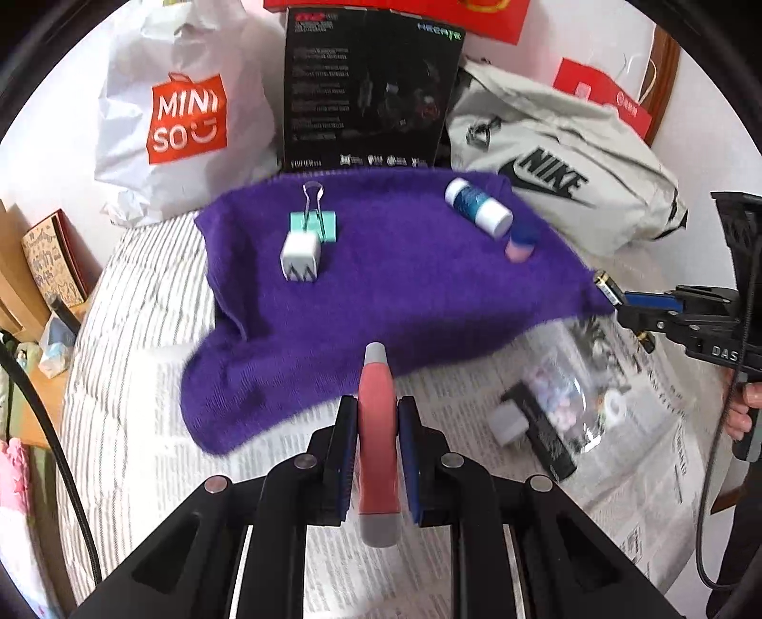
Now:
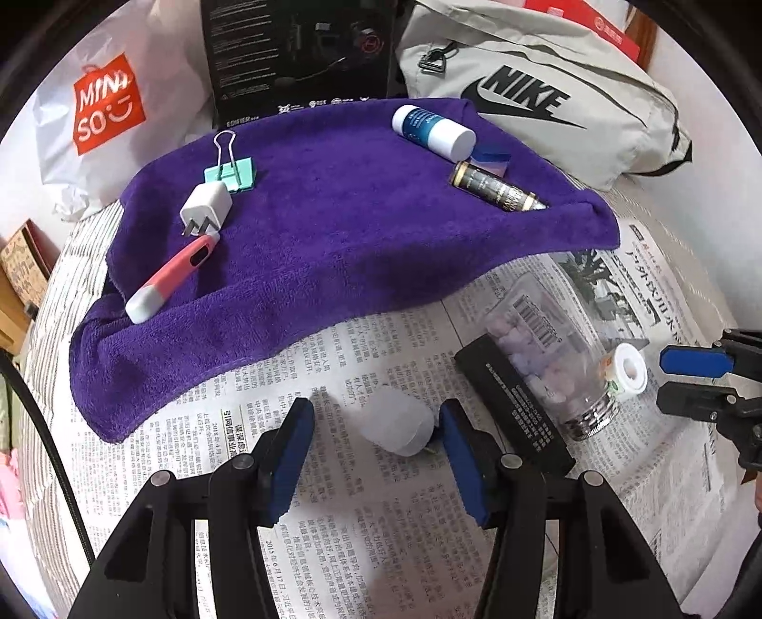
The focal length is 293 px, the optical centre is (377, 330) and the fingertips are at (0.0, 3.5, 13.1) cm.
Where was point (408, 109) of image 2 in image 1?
[460, 185]
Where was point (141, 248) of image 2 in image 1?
[239, 279]
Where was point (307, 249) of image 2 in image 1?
[391, 303]
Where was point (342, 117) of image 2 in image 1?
[405, 183]
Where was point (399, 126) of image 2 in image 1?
[451, 199]
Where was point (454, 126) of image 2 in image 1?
[498, 208]
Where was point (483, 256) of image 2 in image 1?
[517, 322]
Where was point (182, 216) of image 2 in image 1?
[282, 260]
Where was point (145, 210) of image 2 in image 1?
[236, 242]
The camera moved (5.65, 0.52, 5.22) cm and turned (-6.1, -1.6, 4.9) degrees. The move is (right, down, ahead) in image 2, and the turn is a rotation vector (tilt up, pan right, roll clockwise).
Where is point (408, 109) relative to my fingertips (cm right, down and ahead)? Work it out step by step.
In image 1: (460, 185)
Lens distortion: too large to triangulate
Depth by eye ≈ 21.2 cm
Right of the camera ≈ 2.9 cm
Down from the camera ≈ -20.3 cm
Offset = (right, down, depth) - fingertips = (2.9, -20.3, 21.2) - (0.0, 3.5, 13.1) = (2.9, -23.8, 8.1) cm
Between the fingers? no
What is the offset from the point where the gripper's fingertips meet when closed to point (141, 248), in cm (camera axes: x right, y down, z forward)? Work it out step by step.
In image 1: (239, 279)
Lens distortion: too large to triangulate
Depth by eye ≈ 14.1 cm
Right of the camera ≈ -15.6 cm
Down from the camera ≈ -5.5 cm
Offset = (right, down, depth) - fingertips = (-15.6, -5.5, 14.1) - (0.0, 3.5, 13.1) = (-15.6, -9.0, 1.0) cm
Between the fingers? no
